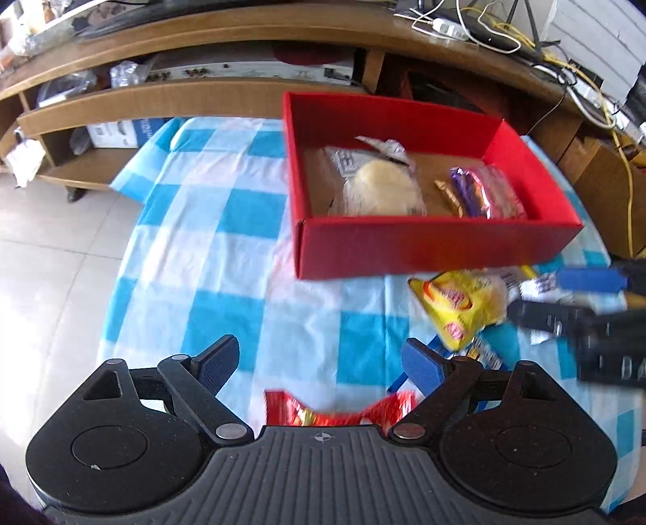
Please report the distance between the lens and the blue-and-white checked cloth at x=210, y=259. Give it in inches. 9.0 inches
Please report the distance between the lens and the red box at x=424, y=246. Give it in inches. 8.2 inches
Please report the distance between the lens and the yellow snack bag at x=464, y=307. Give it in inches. 8.3 inches
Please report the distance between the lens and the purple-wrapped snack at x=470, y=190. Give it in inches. 10.3 inches
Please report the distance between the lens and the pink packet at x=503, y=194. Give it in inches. 9.9 inches
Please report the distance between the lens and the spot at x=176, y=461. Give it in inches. 1.8 inches
